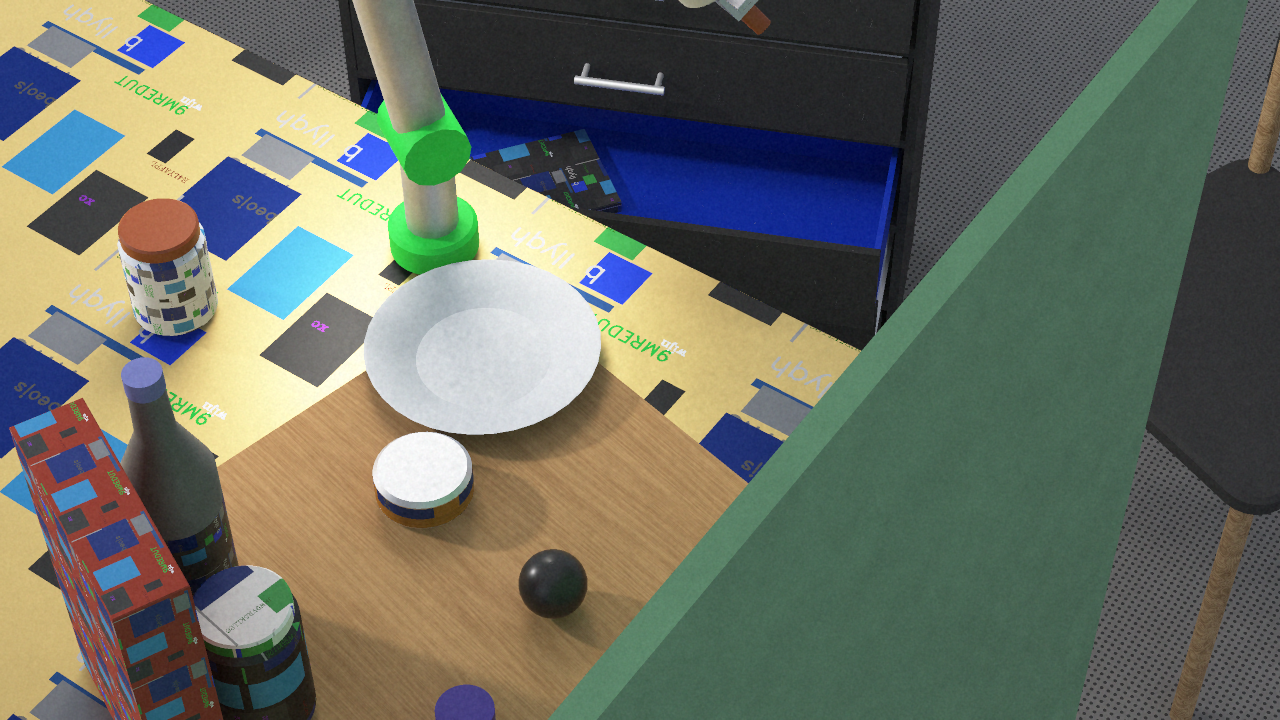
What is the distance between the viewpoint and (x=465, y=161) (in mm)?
2096

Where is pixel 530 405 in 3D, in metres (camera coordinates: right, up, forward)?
(-0.097, -0.040, 2.057)

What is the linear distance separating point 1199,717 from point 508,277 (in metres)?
1.271

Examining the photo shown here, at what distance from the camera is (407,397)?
6.759 ft

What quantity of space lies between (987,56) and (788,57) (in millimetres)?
993

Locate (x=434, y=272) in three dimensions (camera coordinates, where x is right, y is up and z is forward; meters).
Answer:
(-0.190, 0.081, 2.154)

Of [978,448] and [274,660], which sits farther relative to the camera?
[274,660]

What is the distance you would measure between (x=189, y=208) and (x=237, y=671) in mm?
511

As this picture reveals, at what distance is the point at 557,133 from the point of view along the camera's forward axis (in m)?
3.224

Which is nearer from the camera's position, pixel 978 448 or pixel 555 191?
pixel 978 448

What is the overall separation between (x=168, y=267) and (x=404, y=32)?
0.306m

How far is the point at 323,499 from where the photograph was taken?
6.565 feet

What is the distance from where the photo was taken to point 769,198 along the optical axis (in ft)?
10.285

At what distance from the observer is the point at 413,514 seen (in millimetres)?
1960

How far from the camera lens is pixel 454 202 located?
2152mm

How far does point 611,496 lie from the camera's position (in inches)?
78.79

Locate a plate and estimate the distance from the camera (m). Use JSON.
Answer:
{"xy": [482, 347], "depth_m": 2.113}

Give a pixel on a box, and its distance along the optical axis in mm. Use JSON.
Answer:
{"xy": [115, 573], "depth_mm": 1580}

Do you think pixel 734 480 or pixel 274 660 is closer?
pixel 274 660
